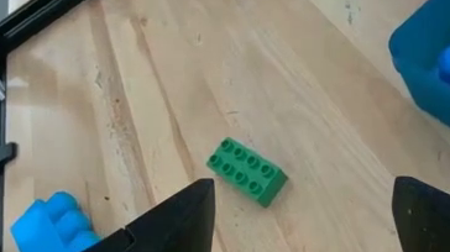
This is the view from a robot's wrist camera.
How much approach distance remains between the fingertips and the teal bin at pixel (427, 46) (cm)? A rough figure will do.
Close to 20 cm.
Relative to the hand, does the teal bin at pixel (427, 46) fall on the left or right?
right
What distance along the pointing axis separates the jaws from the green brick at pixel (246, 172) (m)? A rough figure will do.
Something like 0.19 m.
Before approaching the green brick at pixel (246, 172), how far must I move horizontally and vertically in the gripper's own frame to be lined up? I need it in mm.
The gripper should go 25 mm left and 94 mm down.
